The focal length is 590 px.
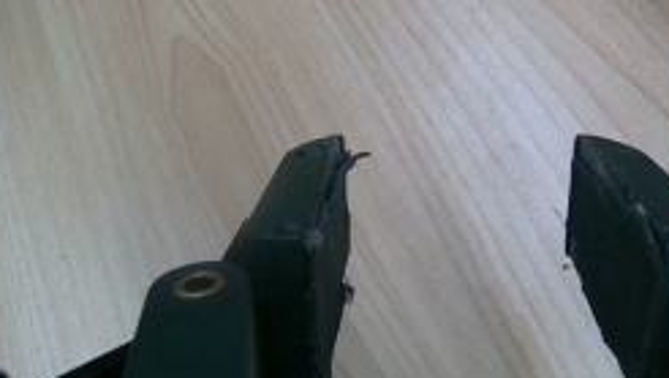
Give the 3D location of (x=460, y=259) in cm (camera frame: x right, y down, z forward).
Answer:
(3.8, 2.1, 17.3)

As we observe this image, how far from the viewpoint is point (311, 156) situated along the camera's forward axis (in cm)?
9.4

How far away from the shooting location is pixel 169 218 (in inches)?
8.01

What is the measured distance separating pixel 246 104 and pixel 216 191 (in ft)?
0.106

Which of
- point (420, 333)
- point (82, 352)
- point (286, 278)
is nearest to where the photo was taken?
point (286, 278)

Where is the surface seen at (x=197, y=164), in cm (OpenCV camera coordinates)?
(-4.6, -0.9, 20.8)

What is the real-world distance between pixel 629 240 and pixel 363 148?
12.4 cm

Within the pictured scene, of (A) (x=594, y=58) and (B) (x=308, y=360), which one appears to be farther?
(A) (x=594, y=58)

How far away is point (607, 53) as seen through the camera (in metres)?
0.181

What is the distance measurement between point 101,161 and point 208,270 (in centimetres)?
15.9

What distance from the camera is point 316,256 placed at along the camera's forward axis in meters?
0.074

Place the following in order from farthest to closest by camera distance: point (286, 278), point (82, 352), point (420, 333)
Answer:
point (82, 352)
point (420, 333)
point (286, 278)

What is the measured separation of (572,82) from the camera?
0.181 meters

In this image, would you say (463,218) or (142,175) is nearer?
(463,218)

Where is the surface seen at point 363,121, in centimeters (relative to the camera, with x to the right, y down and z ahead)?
(1.0, -2.3, 19.7)

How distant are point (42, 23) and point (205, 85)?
0.271ft

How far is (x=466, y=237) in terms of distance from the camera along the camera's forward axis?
0.175 m

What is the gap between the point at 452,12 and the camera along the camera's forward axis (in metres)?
0.202

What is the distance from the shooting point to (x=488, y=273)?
6.68 inches

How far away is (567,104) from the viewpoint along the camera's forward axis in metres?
0.180

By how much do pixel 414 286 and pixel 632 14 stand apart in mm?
115

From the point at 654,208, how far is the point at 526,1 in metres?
0.143

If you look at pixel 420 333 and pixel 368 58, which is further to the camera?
pixel 368 58
